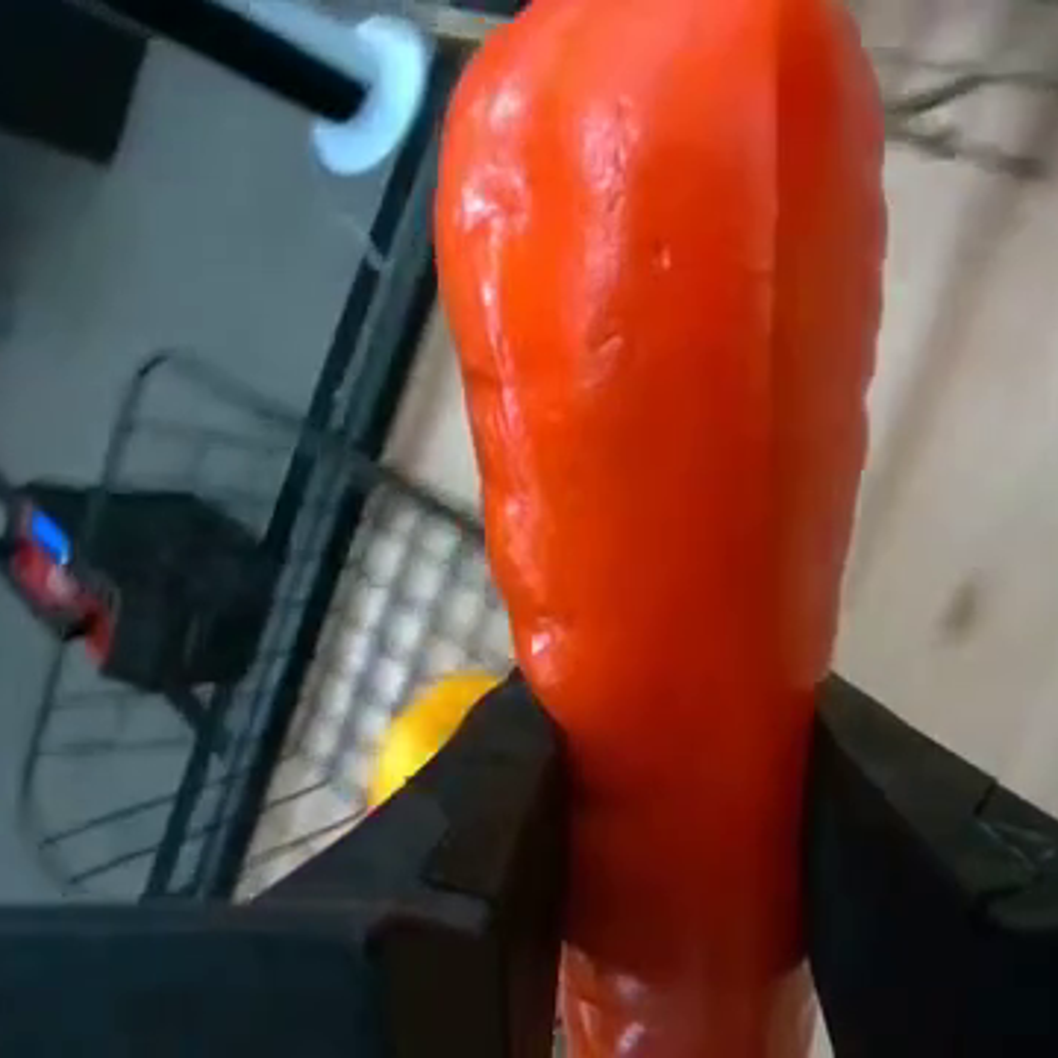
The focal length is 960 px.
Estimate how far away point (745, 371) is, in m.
0.073
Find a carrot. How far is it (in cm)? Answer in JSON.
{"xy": [659, 207], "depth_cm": 7.0}
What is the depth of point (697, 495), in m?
0.076
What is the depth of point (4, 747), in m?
2.507
